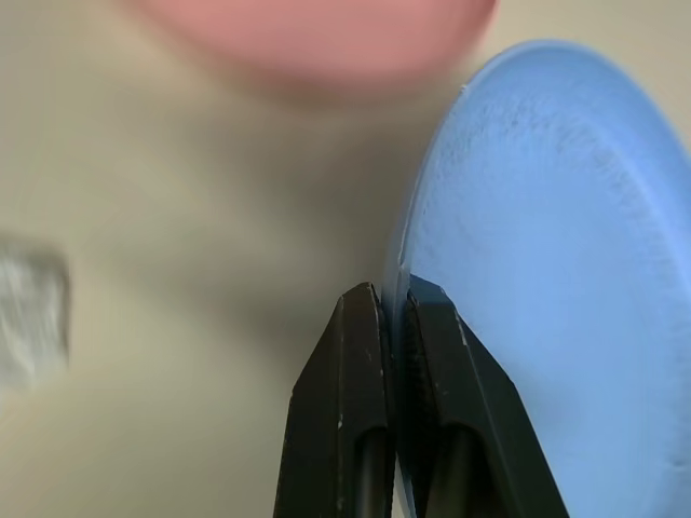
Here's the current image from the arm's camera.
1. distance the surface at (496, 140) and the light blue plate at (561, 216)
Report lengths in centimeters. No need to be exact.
roughly 4 cm
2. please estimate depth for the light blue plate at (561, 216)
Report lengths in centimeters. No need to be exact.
roughly 16 cm
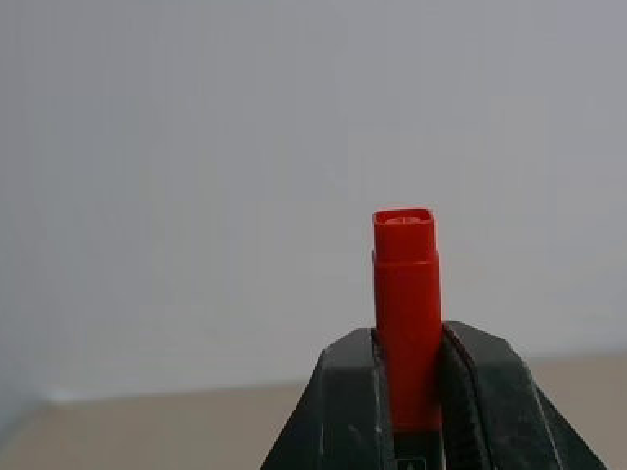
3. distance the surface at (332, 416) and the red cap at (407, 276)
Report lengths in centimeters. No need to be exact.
roughly 3 cm
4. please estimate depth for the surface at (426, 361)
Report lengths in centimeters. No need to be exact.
roughly 9 cm
